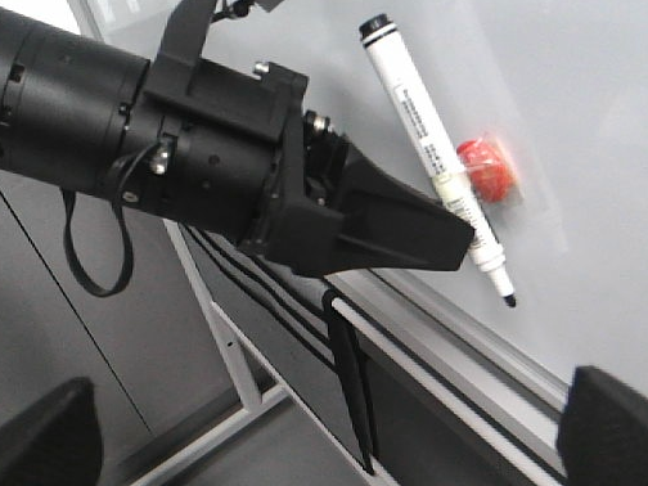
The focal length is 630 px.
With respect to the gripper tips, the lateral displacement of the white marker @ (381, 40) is 20 millimetres right.
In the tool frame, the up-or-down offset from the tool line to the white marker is 59 millimetres up.
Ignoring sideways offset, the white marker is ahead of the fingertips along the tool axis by 175 millimetres.
